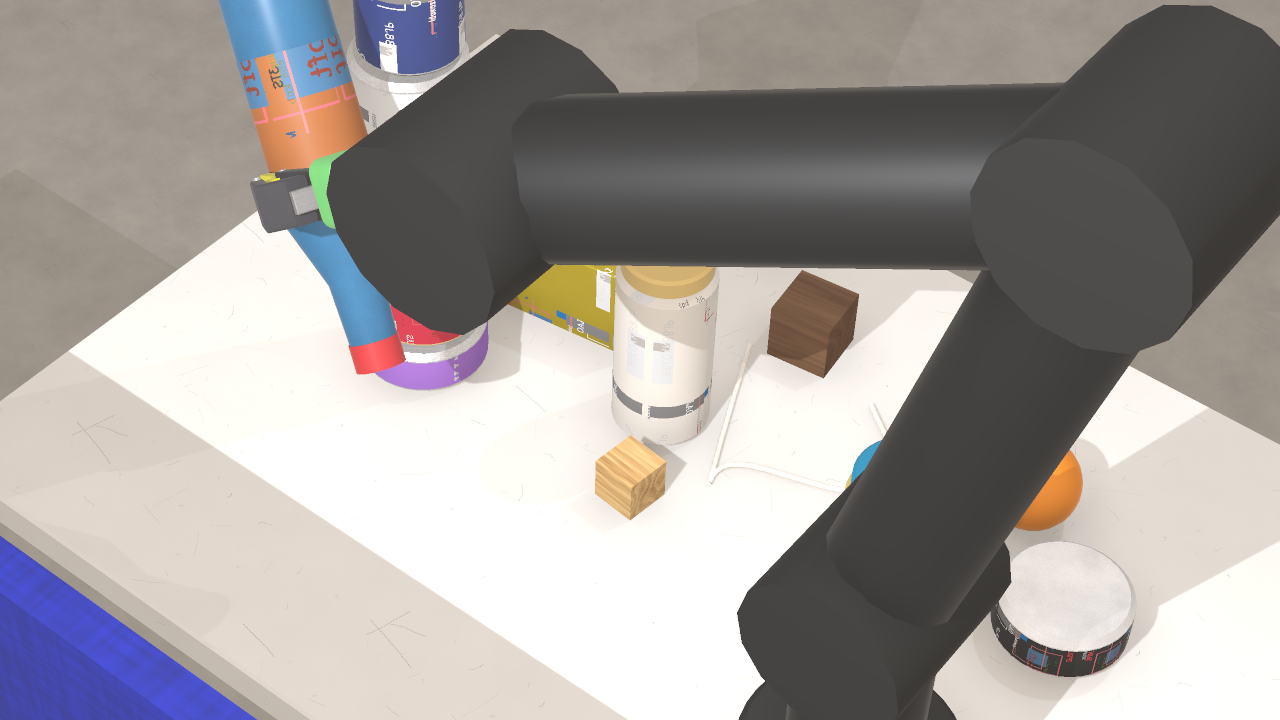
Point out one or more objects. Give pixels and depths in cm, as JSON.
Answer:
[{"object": "bottle", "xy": [306, 129], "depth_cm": 133.5}, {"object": "cube", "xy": [630, 477], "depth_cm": 150.4}]

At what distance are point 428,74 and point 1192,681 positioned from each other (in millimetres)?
588

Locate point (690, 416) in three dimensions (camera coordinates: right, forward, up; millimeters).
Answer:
(33, 1547, -37)

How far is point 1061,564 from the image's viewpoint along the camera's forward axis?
57.51 inches

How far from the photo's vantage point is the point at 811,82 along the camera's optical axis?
3.01 m

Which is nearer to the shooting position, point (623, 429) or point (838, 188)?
point (838, 188)

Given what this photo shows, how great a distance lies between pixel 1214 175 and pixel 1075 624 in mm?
555

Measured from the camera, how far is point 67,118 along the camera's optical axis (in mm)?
2921

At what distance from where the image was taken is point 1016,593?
1444mm

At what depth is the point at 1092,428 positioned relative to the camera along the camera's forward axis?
62.52 inches

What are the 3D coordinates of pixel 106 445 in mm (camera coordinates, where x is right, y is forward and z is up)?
(-347, 1552, -56)

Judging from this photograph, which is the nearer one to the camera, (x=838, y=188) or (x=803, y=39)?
(x=838, y=188)

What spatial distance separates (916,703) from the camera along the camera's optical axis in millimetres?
1288

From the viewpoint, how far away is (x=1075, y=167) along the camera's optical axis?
92.3cm

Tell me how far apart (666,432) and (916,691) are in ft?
1.21

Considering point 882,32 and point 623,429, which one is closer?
point 623,429

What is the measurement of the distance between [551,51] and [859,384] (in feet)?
1.84

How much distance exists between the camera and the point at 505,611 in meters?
1.47
